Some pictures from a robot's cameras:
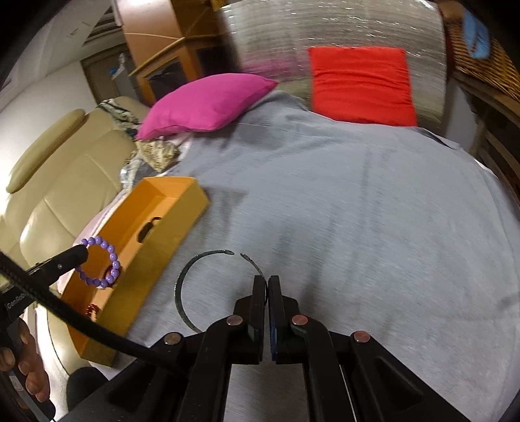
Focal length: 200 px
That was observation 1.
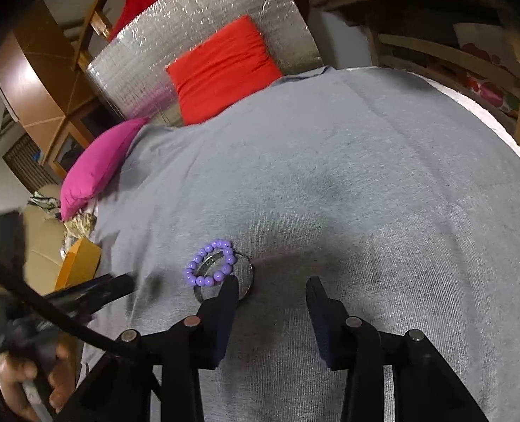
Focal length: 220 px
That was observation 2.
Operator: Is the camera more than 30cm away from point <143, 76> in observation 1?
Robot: yes
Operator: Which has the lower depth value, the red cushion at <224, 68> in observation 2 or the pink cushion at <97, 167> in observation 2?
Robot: the pink cushion
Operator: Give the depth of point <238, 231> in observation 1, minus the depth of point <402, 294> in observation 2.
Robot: 19.5cm
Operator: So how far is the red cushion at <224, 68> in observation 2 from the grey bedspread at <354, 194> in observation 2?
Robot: about 71.9cm
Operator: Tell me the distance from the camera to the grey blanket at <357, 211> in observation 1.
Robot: about 27.4cm
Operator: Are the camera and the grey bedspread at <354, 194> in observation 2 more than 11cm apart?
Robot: yes
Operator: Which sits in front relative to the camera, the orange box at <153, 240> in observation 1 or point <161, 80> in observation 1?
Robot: the orange box at <153, 240> in observation 1
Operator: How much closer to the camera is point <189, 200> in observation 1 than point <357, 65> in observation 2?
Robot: 41.8cm
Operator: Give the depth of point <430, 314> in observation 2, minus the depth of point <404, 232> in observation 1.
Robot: -13.5cm
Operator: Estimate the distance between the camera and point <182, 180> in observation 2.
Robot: about 37.9cm
